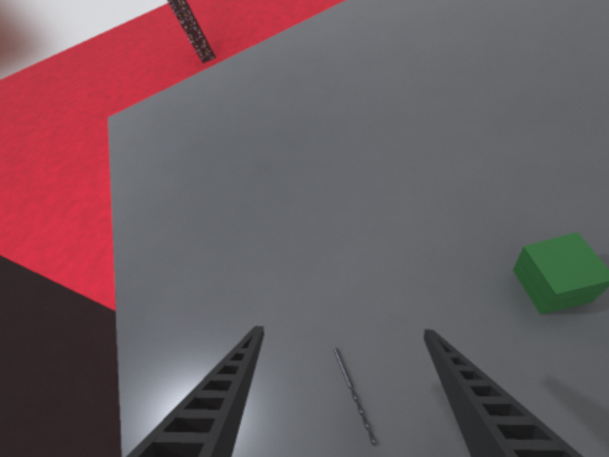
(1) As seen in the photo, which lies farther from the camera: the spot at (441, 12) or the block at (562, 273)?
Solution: My answer is the spot at (441, 12).
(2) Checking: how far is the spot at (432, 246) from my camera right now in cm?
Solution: I'd estimate 25.6 centimeters.
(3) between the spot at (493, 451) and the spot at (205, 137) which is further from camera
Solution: It would be the spot at (205, 137).
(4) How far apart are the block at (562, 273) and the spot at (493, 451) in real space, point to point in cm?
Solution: Roughly 14.8 centimeters.
